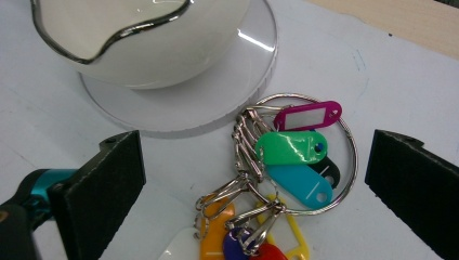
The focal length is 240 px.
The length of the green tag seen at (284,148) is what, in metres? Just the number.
0.048

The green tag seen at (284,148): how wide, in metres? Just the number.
0.021

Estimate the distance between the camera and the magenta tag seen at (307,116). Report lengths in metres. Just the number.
0.161

